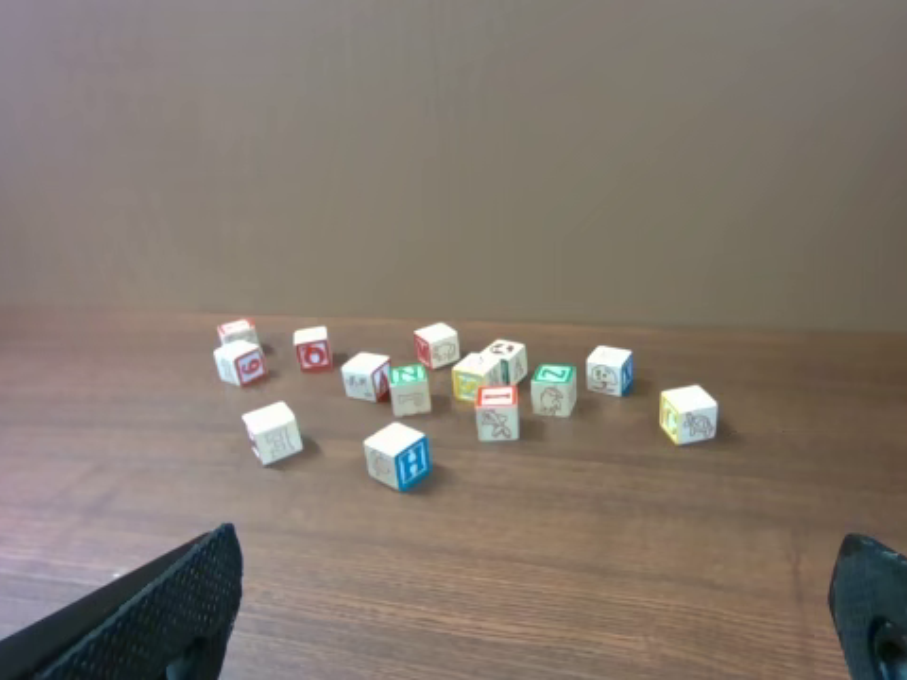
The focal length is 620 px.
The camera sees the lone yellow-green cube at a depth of four hundred thirty-two millimetres.
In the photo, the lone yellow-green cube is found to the right of the gripper.
